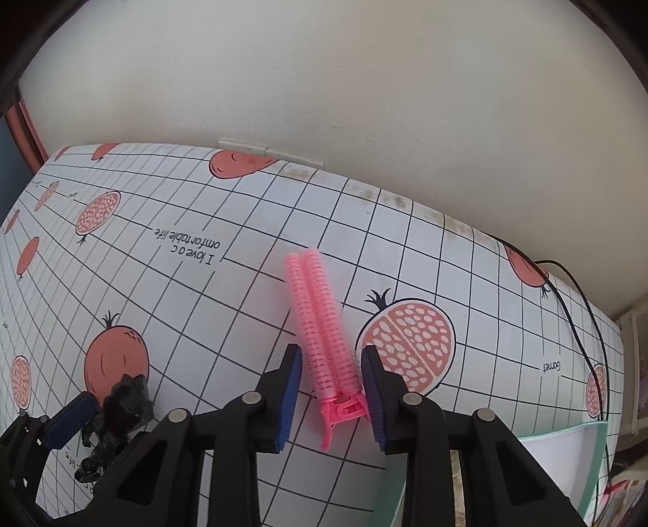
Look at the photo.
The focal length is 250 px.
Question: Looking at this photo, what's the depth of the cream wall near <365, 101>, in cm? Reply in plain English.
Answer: The depth of the cream wall near <365, 101> is 19.7 cm.

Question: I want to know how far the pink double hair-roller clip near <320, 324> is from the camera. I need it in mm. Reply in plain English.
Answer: Measured from the camera, the pink double hair-roller clip near <320, 324> is 123 mm away.

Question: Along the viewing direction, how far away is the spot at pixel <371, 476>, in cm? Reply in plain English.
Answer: From where the picture was taken, the spot at pixel <371, 476> is about 10.8 cm away.

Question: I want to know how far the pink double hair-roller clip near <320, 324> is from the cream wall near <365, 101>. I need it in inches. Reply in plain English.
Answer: A string stretched from the pink double hair-roller clip near <320, 324> to the cream wall near <365, 101> would measure 8.6 in.

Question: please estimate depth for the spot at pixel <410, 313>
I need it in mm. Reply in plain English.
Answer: The estimated depth of the spot at pixel <410, 313> from the camera is 152 mm.

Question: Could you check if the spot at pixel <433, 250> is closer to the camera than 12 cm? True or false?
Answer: false

